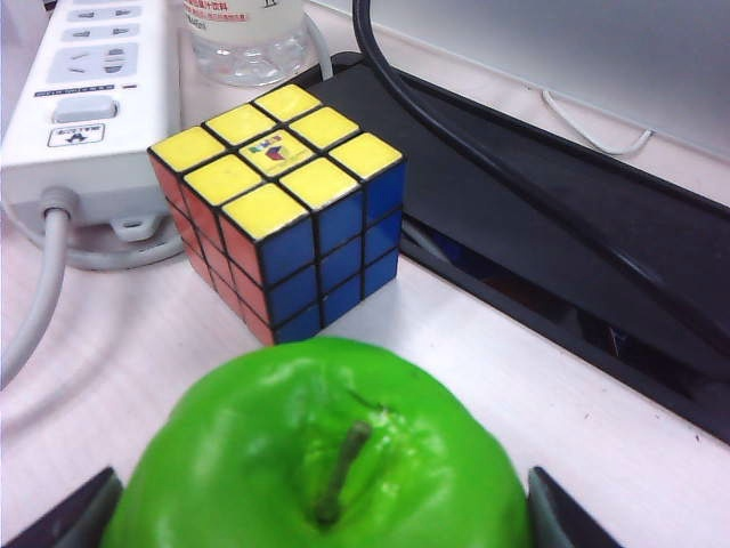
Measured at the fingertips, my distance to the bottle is 240 millimetres.
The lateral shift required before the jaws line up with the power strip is 98 millimetres left.
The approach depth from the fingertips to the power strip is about 141 millimetres.
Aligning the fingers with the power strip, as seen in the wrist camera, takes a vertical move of 34 millimetres up.
